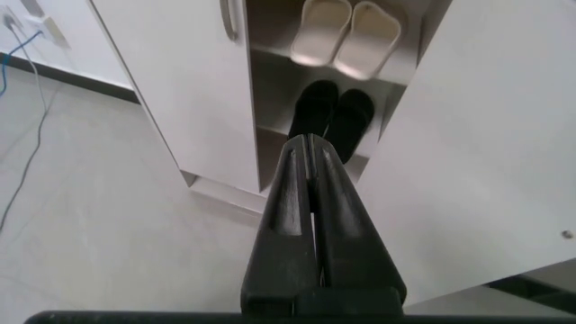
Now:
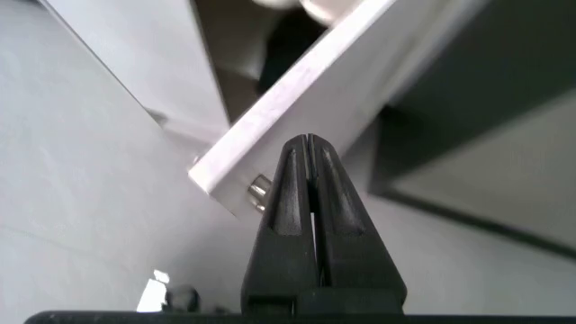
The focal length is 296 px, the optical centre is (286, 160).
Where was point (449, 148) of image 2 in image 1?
hidden
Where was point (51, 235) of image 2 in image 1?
[69, 297]
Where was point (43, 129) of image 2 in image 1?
[83, 191]
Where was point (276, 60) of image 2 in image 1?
[308, 122]
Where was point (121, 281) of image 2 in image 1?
out of view
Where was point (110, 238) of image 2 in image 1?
[128, 301]
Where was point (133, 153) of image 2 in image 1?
[163, 215]
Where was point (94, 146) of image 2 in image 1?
[126, 208]
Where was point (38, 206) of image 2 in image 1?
[62, 266]
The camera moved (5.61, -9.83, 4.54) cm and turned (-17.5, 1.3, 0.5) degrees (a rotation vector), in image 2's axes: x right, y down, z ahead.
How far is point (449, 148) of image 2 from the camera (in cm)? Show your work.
Same point in image 1: hidden, so can't triangulate
Estimated depth: about 49.3 cm
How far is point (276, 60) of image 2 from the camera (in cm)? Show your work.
Same point in image 1: (308, 122)
Lens distortion: small
With the camera's turn undone = (308, 122) rotated by (17.5, -1.3, -0.5) degrees = (302, 23)
Shift in y = 23 - 60 = -37 px
Pixels from centre = 23 - 160 = -137 px
Depth = (focal length * move down - pixels from centre * move ahead) / shift = (296 * (-9.83) - (-137) * 4.54) / (-37) = (-2909.68 - (-621.98)) / (-37) = -2287.7 / (-37) = 61.8 cm
